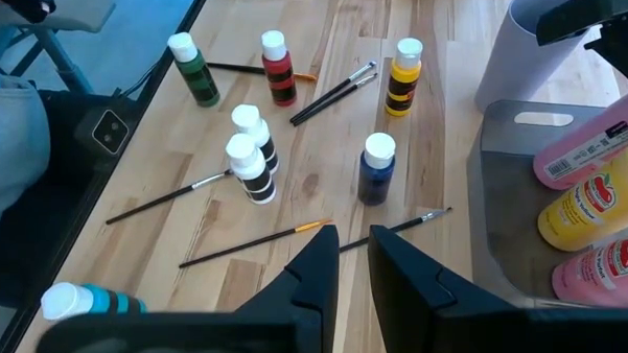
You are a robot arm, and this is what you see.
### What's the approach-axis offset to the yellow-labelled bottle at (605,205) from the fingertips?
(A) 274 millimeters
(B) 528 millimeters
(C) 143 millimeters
C

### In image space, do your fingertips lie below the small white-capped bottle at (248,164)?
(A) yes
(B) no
A

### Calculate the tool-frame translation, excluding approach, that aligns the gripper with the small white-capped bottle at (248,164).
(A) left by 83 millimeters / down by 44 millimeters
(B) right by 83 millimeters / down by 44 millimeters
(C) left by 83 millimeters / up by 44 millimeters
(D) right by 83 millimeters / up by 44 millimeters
A

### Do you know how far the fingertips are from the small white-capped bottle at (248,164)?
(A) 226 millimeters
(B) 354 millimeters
A

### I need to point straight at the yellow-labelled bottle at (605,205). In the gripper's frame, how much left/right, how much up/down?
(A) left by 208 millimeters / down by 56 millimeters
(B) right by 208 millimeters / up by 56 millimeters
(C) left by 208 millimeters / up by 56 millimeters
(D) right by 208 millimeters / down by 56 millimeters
D

